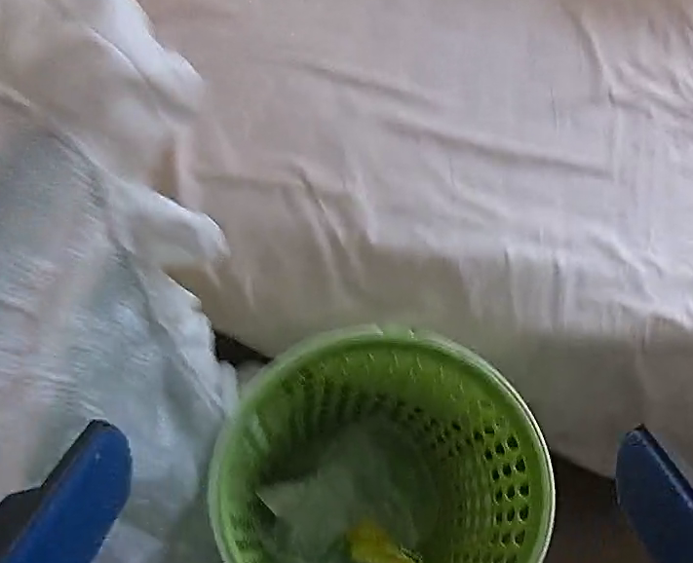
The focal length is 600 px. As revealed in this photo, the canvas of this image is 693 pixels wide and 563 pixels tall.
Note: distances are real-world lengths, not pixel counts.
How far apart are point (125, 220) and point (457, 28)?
0.59 meters

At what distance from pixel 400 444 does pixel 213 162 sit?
0.34 meters

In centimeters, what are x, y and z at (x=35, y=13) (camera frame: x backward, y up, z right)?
(-21.8, 11.5, -13.7)

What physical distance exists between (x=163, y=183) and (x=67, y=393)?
0.35 meters

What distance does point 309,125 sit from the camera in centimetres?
60.7

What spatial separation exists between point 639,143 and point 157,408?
0.63 meters

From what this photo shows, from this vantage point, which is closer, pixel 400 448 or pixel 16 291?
pixel 16 291

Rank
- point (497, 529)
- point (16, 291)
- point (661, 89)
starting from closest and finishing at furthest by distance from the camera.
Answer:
point (16, 291)
point (497, 529)
point (661, 89)

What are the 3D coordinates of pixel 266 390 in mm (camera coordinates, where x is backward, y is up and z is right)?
(-455, -83, -62)

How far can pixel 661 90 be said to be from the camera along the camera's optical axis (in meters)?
0.73

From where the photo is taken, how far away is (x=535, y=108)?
66.7cm

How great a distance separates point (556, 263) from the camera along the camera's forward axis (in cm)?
56.4

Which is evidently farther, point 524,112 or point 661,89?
point 661,89

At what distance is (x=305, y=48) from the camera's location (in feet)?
2.16

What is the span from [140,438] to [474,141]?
465 millimetres

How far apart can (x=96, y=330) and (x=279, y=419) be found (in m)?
0.29

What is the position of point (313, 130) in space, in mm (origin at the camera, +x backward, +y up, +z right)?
(-605, 156, -35)

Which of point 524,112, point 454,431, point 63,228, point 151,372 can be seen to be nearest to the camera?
point 63,228

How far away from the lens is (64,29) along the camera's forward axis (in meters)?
0.22

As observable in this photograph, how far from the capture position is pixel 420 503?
0.60 m

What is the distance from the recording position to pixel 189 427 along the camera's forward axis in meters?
0.40

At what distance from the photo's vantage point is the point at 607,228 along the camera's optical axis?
1.963 ft

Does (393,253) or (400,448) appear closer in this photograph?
(393,253)
